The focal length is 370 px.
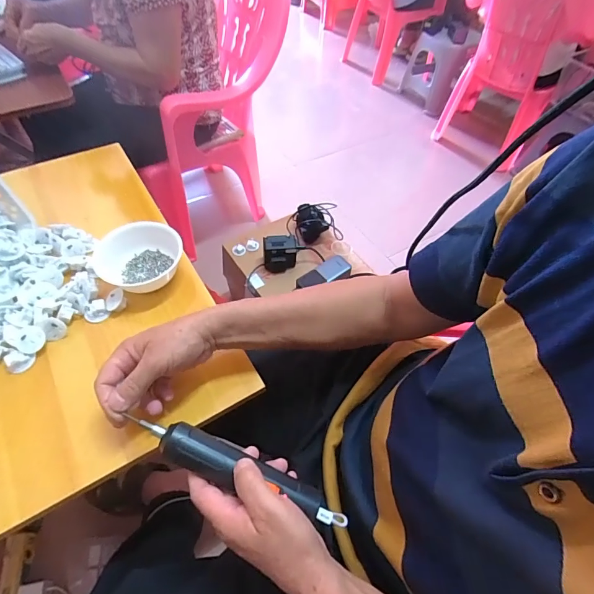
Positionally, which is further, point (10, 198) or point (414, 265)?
point (10, 198)

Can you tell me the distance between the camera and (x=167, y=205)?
108.0 cm

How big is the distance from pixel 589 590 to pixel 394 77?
2.38 metres

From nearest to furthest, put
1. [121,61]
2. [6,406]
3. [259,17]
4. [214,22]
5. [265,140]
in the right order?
[6,406] < [121,61] < [214,22] < [259,17] < [265,140]

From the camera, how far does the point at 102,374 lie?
0.38 metres

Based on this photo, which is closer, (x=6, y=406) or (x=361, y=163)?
(x=6, y=406)

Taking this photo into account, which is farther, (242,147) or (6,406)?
(242,147)

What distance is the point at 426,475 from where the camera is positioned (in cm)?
31.6

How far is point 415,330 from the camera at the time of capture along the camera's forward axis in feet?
1.39

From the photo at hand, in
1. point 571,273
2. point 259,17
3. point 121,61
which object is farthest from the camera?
point 259,17

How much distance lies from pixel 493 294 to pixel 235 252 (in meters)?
0.71

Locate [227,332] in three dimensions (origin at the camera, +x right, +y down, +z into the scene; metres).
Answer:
(-0.077, 0.039, 0.413)

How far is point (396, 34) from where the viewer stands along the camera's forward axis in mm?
1884

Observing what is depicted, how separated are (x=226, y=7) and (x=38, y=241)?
2.824 ft

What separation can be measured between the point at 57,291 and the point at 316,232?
1.960ft

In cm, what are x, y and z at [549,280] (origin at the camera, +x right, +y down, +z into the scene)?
(16.2, -1.1, 23.9)

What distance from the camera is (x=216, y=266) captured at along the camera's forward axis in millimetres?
1238

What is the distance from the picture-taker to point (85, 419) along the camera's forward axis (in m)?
0.42

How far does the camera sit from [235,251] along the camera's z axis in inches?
36.75

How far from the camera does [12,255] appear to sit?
1.692ft

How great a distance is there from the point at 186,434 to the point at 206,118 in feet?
2.78

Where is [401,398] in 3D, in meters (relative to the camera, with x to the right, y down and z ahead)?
(0.111, 0.107, 0.394)

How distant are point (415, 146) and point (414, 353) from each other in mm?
1457
